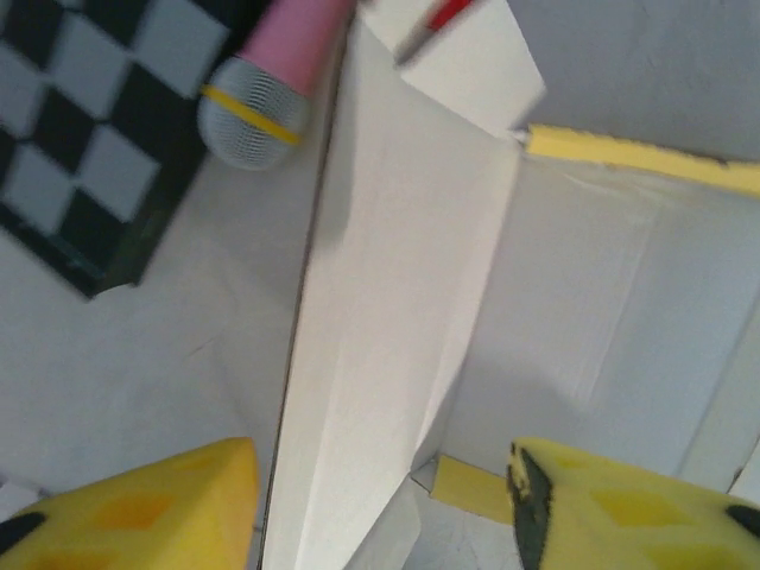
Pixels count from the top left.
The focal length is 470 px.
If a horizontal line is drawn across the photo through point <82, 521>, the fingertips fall above it.
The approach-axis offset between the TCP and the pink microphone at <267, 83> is 17.5 centimetres.
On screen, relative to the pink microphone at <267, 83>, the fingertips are lower.
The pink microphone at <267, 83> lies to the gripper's left.
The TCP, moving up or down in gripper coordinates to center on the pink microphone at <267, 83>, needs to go 6.1 centimetres up.
